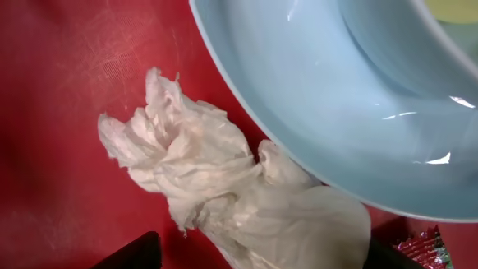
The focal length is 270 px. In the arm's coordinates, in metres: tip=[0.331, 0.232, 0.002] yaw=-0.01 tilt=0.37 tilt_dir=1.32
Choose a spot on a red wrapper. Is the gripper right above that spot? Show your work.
Red wrapper: pixel (419, 252)
Spot straight below the gripper: (259, 245)
Error right in the picture ≈ 0.066 m
Error up in the picture ≈ -0.008 m
Picture right, in the arm's axes = (cos(yaw), sin(yaw)) = (cos(-0.01), sin(-0.01)) = (1.000, -0.010)
Picture up, in the arm's axes = (-sin(yaw), cos(yaw)) = (0.010, 1.000)
Move = error right × picture right + error up × picture up = 0.066 × (1.000, -0.010) + (-0.008) × (0.010, 1.000) = (0.066, -0.009) m
Goal = tip + move = (0.331, 0.232) + (0.066, -0.009) = (0.397, 0.223) m
Length of the move = √(0.066² + (-0.009)²) = 0.067 m
Lined up (within 0.02 m)? 0.067 ≥ 0.02, so no
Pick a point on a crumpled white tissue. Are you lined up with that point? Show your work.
Crumpled white tissue: pixel (271, 215)
Spot straight below the gripper: (259, 245)
Error right in the picture ≈ 0.003 m
Error up in the picture ≈ 0.014 m
Picture right, in the arm's axes = (cos(yaw), sin(yaw)) = (cos(-0.01), sin(-0.01)) = (1.000, -0.010)
Picture up, in the arm's axes = (-sin(yaw), cos(yaw)) = (0.010, 1.000)
Move = error right × picture right + error up × picture up = 0.003 × (1.000, -0.010) + 0.014 × (0.010, 1.000) = (0.003, 0.014) m
Goal = tip + move = (0.331, 0.232) + (0.003, 0.014) = (0.334, 0.246) m
Length of the move = √(0.003² + 0.014²) = 0.014 m
Lined up (within 0.02 m)? 0.014 < 0.02, so yes
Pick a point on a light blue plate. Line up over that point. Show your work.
Light blue plate: pixel (329, 123)
Spot straight below the gripper: (259, 245)
Error right in the picture ≈ 0.026 m
Error up in the picture ≈ 0.043 m
Picture right, in the arm's axes = (cos(yaw), sin(yaw)) = (cos(-0.01), sin(-0.01)) = (1.000, -0.010)
Picture up, in the arm's axes = (-sin(yaw), cos(yaw)) = (0.010, 1.000)
Move = error right × picture right + error up × picture up = 0.026 × (1.000, -0.010) + 0.043 × (0.010, 1.000) = (0.026, 0.043) m
Goal = tip + move = (0.331, 0.232) + (0.026, 0.043) = (0.357, 0.275) m
Length of the move = √(0.026² + 0.043²) = 0.050 m
Already lined up (within 0.02 m)? 0.050 ≥ 0.02, so no
